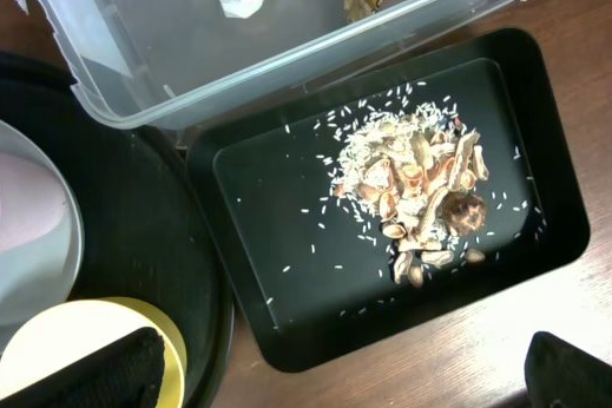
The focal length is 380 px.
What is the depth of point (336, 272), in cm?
31.7
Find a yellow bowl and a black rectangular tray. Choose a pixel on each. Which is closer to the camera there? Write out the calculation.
Yellow bowl: at (79, 327), depth ≈ 25.8 cm
Black rectangular tray: at (336, 309), depth ≈ 32.0 cm
Depths: 25.8 < 32.0
Answer: yellow bowl
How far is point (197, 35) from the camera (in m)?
0.290
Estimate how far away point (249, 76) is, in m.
0.202
